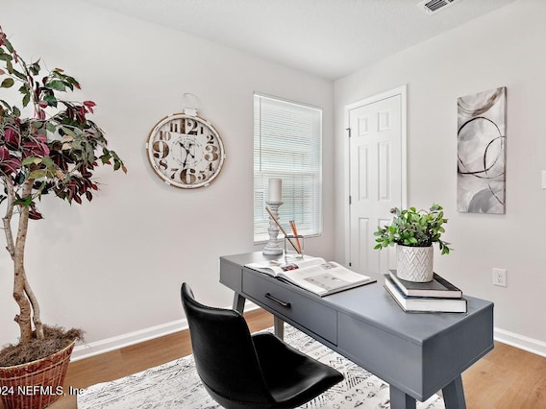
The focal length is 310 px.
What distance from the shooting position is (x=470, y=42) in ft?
7.97

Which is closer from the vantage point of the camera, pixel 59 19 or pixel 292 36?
pixel 59 19

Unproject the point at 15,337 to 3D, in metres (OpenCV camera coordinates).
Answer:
(-1.65, 0.86, 2.04)

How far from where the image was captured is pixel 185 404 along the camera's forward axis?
1689 mm

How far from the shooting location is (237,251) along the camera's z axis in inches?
116

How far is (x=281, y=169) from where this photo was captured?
3294 mm

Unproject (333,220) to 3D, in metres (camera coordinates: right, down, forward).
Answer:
(0.74, 0.19, 3.70)

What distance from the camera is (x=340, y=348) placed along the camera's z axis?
41.7 inches

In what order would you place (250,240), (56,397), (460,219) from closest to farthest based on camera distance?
(56,397), (460,219), (250,240)

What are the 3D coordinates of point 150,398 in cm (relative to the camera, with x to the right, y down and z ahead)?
(-69, 109, 174)

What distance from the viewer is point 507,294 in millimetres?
2257

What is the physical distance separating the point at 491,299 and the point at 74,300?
313 centimetres

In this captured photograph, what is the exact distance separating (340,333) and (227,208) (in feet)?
6.54

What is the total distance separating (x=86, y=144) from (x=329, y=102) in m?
2.73

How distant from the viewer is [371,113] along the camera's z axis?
325 centimetres

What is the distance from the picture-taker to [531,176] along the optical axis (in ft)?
6.94

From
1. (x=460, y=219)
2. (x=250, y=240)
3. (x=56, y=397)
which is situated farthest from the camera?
(x=250, y=240)

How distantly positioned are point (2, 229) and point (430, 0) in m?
3.27

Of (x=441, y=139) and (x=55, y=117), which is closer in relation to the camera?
(x=55, y=117)

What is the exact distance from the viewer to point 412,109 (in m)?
2.86

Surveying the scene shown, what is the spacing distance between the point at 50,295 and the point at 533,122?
3561 mm

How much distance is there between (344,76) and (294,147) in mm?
1053

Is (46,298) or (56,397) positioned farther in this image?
(46,298)
